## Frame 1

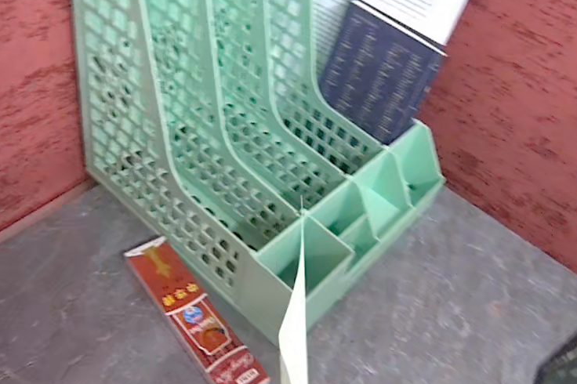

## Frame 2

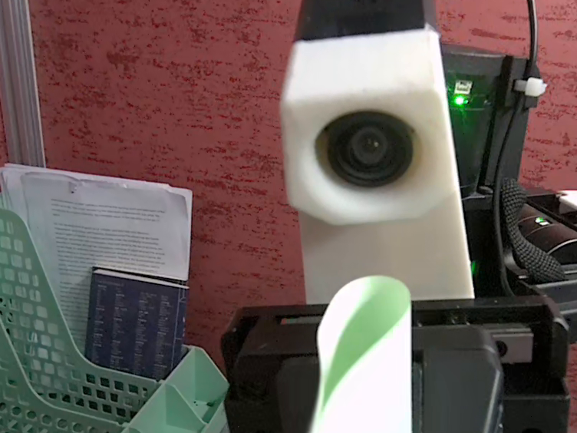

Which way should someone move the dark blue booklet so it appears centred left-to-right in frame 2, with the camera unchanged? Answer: right
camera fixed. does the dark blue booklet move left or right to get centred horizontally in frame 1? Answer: left
